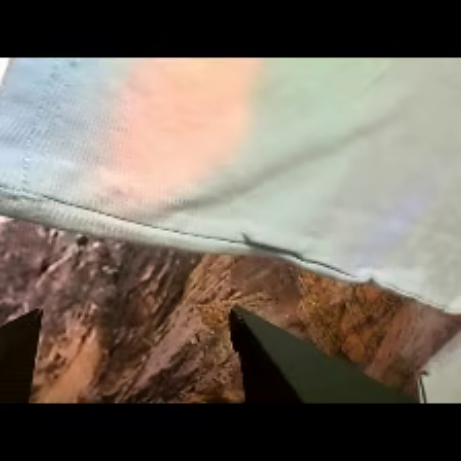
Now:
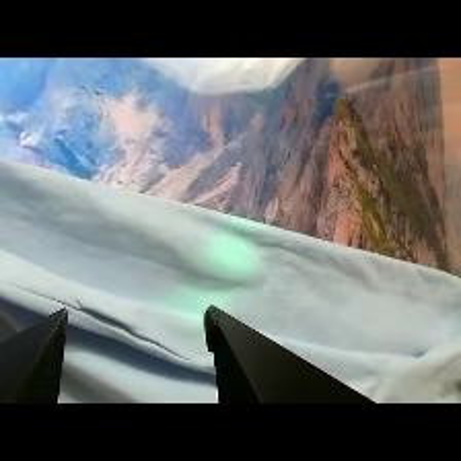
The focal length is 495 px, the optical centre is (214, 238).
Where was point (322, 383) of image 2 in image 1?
on the gripper
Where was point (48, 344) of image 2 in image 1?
on the gripper
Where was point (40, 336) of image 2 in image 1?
on the gripper
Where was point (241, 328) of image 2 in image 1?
on the gripper
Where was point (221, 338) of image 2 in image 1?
on the gripper
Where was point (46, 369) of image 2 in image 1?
on the gripper
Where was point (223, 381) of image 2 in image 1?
on the gripper
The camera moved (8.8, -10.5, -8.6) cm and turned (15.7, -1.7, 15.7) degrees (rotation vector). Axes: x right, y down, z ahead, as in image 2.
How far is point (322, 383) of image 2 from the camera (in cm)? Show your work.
Same point in image 1: it moves with the camera, so can't triangulate
Estimated depth ≈ 10.9 cm
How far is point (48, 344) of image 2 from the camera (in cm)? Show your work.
Same point in image 1: it moves with the camera, so can't triangulate
Estimated depth ≈ 13.2 cm
